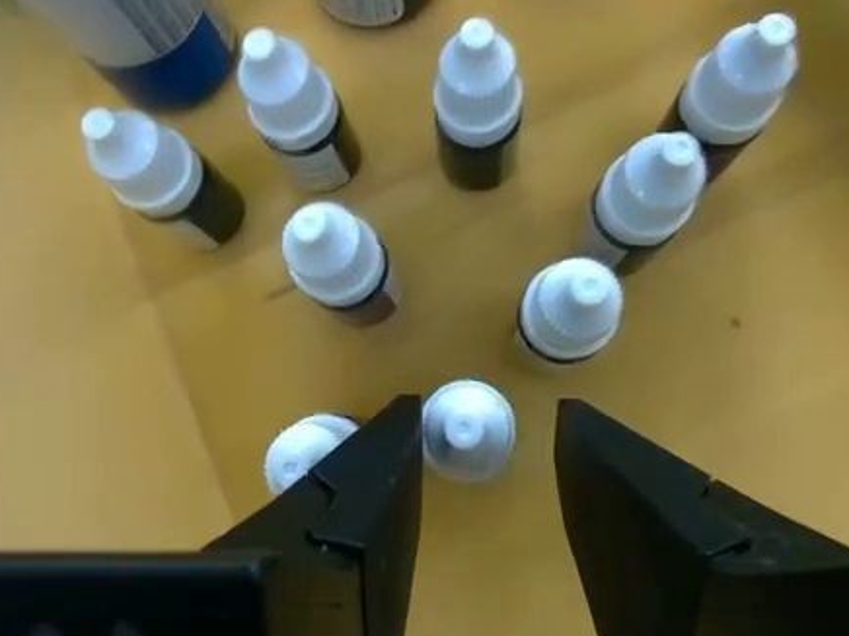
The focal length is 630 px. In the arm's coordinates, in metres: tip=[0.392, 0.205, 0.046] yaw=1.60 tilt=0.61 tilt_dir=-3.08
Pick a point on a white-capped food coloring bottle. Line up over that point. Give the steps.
White-capped food coloring bottle: pixel (468, 428)
Spot straight below the gripper: (501, 430)
Gap right in the image ≈ -0.005 m
Gap up in the image ≈ 0.000 m
Image right, in the arm's axes = (cos(yaw), sin(yaw)) = (cos(1.60), sin(1.60)) = (-0.029, 1.000)
Image up, in the arm's axes = (-sin(yaw), cos(yaw)) = (-1.000, -0.029)
Move = gap right × image right + gap up × image up = -0.005 × (-0.029, 1.000) + 0.000 × (-1.000, -0.029) = (0.000, -0.005) m
Target = tip + move = (0.392, 0.205) + (0.000, -0.005) = (0.392, 0.200) m
Length of the move = √(0.000² + (-0.005)²) = 0.005 m
Lined up before moving (within 0.02 m)? 0.005 < 0.02, so yes
